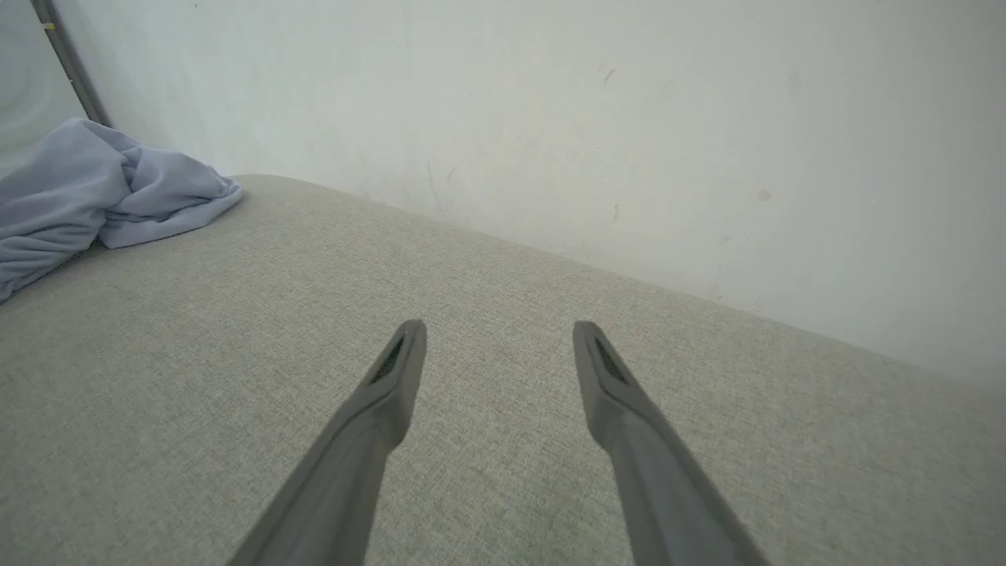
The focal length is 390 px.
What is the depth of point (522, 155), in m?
0.439
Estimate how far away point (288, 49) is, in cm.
57.8
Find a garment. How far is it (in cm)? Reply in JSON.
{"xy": [79, 189], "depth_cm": 28.4}
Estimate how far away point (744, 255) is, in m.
0.355
